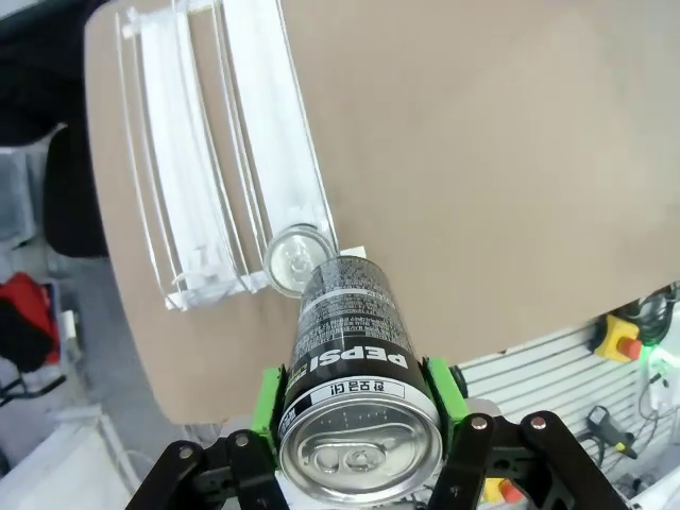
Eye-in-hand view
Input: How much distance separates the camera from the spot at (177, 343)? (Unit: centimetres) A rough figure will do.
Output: 45 centimetres
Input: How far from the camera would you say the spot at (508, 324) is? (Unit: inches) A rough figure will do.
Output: 19 inches
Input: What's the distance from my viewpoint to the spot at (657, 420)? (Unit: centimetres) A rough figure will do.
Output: 68 centimetres
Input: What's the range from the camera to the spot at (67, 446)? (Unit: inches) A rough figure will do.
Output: 46 inches
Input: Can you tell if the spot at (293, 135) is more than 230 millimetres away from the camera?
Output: Yes
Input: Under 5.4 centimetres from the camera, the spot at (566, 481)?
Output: No
